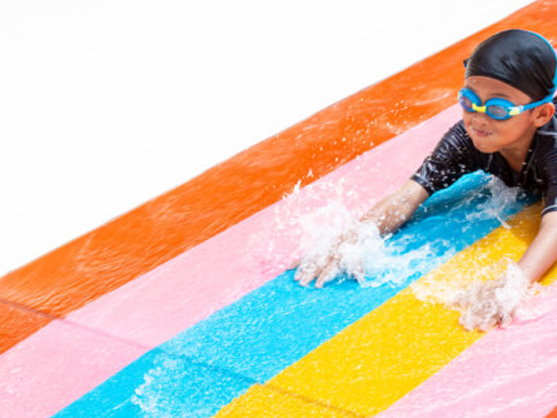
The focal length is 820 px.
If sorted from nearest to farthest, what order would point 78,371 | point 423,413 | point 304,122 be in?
point 423,413 < point 78,371 < point 304,122

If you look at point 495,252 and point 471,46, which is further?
point 471,46

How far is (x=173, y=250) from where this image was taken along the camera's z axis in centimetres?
321

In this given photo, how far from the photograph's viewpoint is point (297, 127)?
4.13m

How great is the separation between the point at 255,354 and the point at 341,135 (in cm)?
164

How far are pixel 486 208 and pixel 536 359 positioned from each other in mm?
880

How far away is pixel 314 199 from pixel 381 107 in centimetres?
95

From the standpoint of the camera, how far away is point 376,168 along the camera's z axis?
11.5 feet

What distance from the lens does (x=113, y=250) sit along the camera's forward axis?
3296 mm

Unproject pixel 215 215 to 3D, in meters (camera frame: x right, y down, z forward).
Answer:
(-0.26, 0.03, 3.40)

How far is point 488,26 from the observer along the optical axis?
500cm

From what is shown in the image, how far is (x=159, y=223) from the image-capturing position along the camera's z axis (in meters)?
3.44

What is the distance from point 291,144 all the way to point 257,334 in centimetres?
153

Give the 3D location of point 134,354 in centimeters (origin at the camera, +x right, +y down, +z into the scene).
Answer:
(-46, 46, 262)

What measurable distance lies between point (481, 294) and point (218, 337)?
0.83m

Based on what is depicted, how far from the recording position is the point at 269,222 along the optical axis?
328 cm

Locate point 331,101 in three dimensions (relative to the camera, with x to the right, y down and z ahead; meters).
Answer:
(0.29, -0.58, 4.48)

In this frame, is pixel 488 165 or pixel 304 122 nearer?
pixel 488 165

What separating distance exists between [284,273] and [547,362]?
1003 millimetres

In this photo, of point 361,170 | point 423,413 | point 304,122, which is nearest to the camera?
point 423,413

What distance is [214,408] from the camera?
2290mm

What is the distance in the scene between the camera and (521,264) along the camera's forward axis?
2.48 m

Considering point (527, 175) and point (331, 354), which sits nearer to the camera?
point (331, 354)
